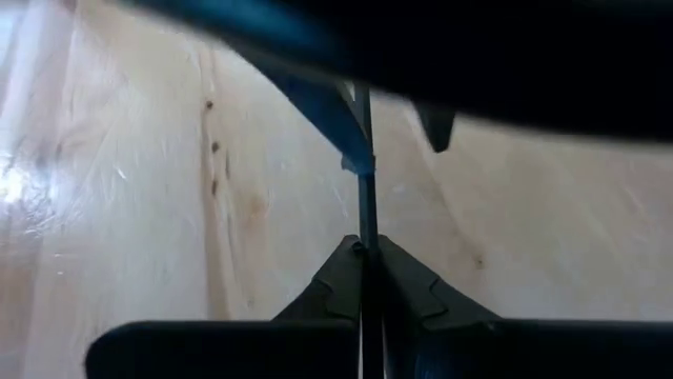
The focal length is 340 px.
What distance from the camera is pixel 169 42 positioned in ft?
0.696

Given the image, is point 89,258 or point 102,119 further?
point 102,119

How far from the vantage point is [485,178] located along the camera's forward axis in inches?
5.10

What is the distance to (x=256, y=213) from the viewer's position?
0.146 m

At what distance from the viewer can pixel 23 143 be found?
0.203 m

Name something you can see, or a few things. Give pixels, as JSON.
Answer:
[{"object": "black L-shaped key", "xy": [365, 205]}]

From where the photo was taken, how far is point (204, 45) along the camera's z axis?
0.664 ft

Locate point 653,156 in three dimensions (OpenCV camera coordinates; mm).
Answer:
(111, -13, 119)

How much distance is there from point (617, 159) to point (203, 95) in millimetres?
190

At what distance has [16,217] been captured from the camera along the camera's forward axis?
17.8 cm

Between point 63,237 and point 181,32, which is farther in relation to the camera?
point 181,32

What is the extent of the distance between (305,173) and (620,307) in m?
0.119

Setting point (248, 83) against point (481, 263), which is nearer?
point (481, 263)

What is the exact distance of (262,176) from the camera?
153 millimetres

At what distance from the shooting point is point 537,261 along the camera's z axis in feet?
0.372

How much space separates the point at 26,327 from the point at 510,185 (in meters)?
0.211

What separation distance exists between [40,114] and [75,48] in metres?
0.056

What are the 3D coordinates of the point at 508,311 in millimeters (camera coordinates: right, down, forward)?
(55, 38, 109)
